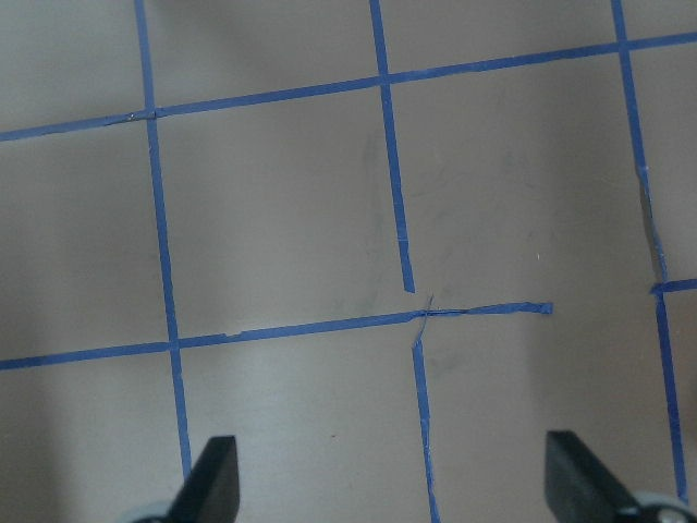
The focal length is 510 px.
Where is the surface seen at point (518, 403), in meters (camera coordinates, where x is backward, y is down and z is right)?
(-0.489, 0.135, 0.163)

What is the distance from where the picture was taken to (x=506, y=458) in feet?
1.60

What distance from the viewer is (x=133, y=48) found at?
0.52 m

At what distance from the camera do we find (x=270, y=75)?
51.5cm

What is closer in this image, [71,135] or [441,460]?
[441,460]

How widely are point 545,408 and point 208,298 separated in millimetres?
347

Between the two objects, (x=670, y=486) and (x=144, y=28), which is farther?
(x=144, y=28)

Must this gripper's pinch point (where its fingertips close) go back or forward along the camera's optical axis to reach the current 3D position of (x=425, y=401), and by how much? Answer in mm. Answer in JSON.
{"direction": "forward", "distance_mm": 334}

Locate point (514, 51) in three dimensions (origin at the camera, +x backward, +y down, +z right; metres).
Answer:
(-0.501, -0.210, 0.163)

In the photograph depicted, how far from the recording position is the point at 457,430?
0.49 m

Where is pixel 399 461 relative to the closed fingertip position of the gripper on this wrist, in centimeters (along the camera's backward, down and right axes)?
(-33.3, 13.5, 3.6)

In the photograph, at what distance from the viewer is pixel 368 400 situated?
49.8 cm

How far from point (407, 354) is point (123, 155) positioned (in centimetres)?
35.4

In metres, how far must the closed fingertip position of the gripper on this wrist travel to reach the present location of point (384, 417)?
0.35

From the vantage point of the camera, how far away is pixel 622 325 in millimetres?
485

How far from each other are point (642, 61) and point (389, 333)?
364 millimetres

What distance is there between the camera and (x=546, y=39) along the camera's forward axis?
500 mm

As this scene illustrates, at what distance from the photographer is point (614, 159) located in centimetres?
49.1

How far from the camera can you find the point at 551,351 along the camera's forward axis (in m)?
0.49

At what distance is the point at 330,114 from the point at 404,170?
94 mm

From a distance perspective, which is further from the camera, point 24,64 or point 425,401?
point 24,64

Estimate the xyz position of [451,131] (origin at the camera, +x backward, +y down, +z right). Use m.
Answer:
(-0.502, -0.131, 0.101)

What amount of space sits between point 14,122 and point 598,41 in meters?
0.60

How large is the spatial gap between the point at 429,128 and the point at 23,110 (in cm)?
42.3

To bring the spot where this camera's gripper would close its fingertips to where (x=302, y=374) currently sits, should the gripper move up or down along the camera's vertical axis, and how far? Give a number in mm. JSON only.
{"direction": "down", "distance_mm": 52}
